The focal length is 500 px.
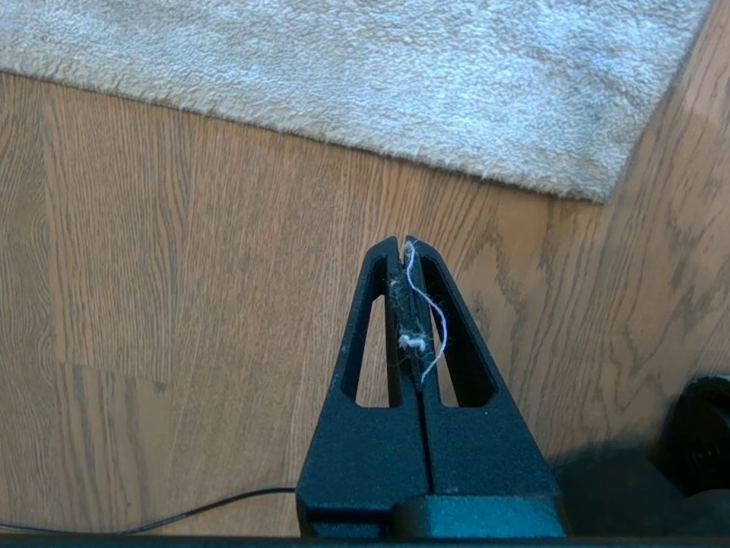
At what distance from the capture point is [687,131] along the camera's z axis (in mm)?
408

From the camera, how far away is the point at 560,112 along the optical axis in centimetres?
37.5

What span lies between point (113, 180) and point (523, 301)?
1.288ft

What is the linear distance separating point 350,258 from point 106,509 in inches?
17.96

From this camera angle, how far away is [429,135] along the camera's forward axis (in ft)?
1.27

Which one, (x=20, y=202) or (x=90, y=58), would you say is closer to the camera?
(x=90, y=58)

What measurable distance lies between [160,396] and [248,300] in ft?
0.53

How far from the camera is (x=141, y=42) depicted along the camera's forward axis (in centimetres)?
38.4

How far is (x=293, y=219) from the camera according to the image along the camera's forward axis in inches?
17.65

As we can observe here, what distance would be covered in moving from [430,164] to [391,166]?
3.3cm

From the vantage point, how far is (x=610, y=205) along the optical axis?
0.43 metres

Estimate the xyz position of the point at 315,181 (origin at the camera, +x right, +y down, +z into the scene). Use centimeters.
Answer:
(-4.4, -8.1, 43.4)

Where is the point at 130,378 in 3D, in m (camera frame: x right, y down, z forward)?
(-0.251, 0.112, 0.523)

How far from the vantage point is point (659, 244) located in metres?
0.45

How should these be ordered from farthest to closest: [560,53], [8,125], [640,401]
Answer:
[640,401] → [8,125] → [560,53]

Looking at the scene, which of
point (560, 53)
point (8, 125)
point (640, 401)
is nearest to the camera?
point (560, 53)

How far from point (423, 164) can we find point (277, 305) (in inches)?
7.57

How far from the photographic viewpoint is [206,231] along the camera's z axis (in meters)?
0.46

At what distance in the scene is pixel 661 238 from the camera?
0.44 meters

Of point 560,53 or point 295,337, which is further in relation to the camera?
point 295,337

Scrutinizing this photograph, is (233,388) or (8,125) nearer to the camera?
(8,125)

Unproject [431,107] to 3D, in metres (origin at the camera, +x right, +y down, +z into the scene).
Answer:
(0.051, -0.129, 0.385)

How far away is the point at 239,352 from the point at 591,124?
1.243ft
